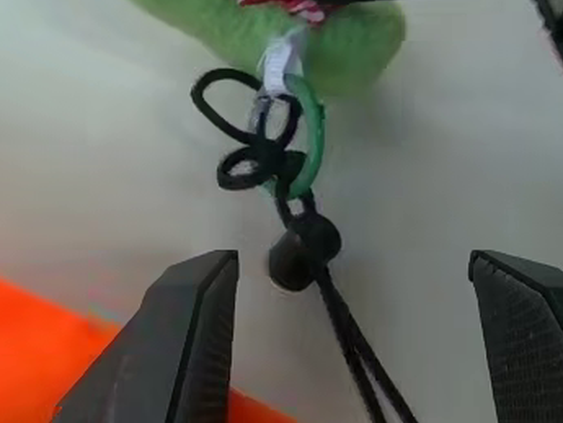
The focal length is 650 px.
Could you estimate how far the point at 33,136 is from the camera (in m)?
0.12

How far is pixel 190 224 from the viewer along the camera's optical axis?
4.80 inches

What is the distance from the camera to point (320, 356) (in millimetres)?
111

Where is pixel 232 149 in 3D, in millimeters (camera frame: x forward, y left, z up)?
(136, 10, 13)

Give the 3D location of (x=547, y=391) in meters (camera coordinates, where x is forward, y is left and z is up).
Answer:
(0.074, -0.031, -0.021)

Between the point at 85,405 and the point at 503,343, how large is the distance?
5.7 cm

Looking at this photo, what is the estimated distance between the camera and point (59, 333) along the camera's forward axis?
9.6 centimetres

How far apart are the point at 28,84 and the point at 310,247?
65 mm

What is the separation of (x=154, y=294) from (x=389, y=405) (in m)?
0.04

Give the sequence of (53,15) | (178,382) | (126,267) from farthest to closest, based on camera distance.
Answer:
(53,15), (126,267), (178,382)

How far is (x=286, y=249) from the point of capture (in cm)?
11.7

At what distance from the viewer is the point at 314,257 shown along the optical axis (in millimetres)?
115

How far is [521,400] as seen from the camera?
0.08 metres

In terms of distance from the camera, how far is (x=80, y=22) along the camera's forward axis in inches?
5.48

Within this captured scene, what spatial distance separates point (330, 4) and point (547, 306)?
0.07 metres

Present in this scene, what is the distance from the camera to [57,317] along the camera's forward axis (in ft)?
0.32

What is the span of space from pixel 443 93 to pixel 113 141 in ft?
0.26

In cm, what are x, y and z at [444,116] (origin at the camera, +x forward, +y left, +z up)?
(15.2, -3.8, 2.2)

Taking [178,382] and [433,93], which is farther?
[433,93]

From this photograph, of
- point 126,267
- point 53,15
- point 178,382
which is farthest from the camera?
point 53,15

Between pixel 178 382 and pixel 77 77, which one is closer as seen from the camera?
pixel 178 382

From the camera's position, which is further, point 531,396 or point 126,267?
point 126,267

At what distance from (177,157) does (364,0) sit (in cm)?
4.7
